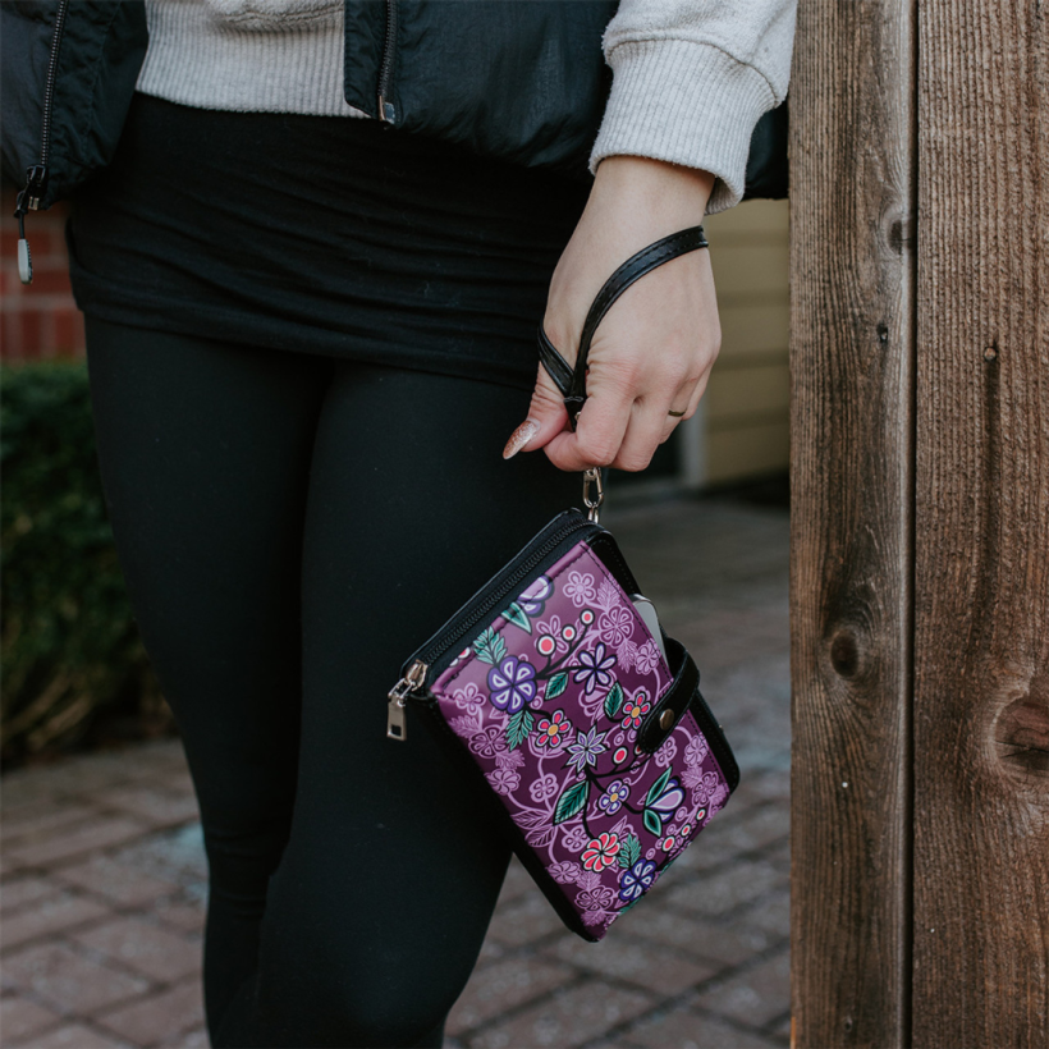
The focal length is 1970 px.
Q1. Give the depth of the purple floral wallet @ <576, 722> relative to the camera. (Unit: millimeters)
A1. 791 mm

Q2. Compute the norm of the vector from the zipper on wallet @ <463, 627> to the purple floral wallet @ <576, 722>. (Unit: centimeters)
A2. 6.1 cm

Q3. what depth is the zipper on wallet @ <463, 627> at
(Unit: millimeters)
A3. 775 mm

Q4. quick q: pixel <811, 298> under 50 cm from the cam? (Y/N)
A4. N

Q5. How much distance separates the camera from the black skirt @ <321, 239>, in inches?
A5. 33.1 in

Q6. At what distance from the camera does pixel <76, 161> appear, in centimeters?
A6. 85.5 cm

